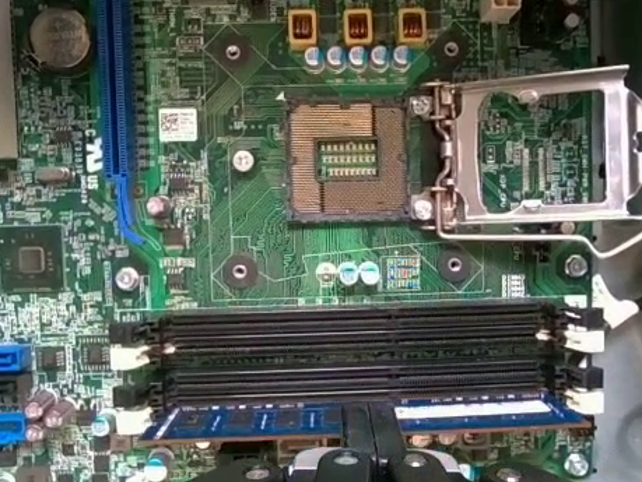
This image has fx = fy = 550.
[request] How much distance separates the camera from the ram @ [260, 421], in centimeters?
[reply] about 17.9 centimeters
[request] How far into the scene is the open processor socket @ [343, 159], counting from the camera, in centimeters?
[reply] about 19.1 centimeters
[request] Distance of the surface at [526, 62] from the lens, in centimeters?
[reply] about 19.1 centimeters
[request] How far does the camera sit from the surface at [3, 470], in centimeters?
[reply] about 19.4 centimeters
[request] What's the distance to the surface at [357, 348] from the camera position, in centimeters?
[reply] about 18.9 centimeters
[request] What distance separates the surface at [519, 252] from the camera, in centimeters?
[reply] about 19.3 centimeters
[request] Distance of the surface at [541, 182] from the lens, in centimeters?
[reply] about 19.3 centimeters
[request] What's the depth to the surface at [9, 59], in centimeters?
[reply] about 18.5 centimeters
